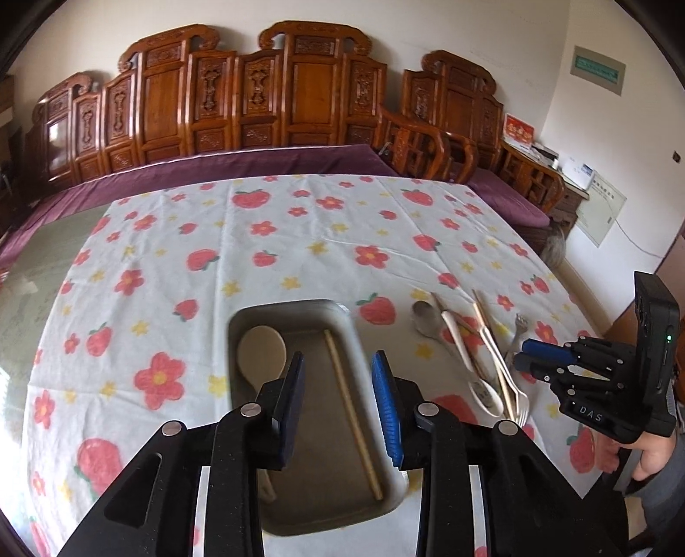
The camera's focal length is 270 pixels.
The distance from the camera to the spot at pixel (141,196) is 49.2 cm.
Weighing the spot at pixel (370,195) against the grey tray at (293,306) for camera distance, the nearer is the grey tray at (293,306).
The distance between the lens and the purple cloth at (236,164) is 90.2 cm.
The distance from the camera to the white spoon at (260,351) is 25.5 cm.
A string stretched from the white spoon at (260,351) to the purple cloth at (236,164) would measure 88.5 cm.
